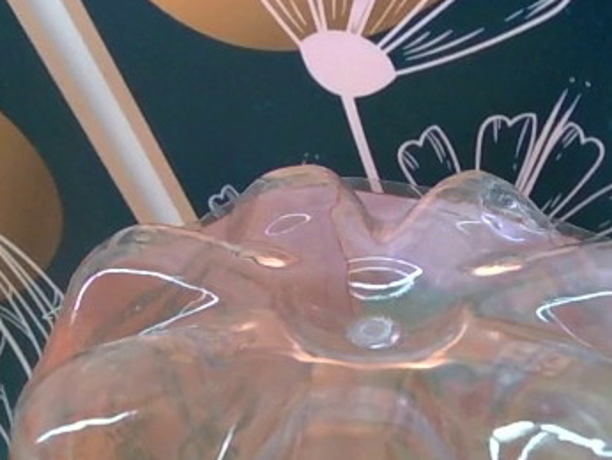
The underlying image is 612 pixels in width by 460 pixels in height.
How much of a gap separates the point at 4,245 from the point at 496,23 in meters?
0.384

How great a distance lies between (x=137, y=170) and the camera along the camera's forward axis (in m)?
0.484

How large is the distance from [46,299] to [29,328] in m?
0.039

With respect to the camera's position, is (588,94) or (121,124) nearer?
(588,94)

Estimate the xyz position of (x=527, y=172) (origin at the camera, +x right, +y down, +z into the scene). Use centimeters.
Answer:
(14.4, -3.7, 44.4)

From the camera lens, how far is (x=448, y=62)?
1.352ft

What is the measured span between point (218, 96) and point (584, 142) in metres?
0.231

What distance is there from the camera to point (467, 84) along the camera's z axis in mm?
417

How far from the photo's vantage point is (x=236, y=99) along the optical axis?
0.445m

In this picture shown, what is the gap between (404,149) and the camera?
44.7cm

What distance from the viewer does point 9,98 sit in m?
0.466

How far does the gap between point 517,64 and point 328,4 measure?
0.116 meters

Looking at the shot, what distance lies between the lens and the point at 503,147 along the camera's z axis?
437 millimetres

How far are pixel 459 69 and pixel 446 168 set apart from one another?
0.068 m

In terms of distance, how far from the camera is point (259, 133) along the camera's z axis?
0.456 metres

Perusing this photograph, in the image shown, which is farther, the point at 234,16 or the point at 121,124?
the point at 121,124

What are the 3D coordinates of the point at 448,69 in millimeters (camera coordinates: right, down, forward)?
(85, -96, 414)

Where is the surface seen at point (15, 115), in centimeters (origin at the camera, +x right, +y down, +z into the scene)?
(-19.0, -7.4, 47.3)

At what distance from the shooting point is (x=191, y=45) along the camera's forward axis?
42.9 centimetres

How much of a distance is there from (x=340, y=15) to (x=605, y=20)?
0.495ft
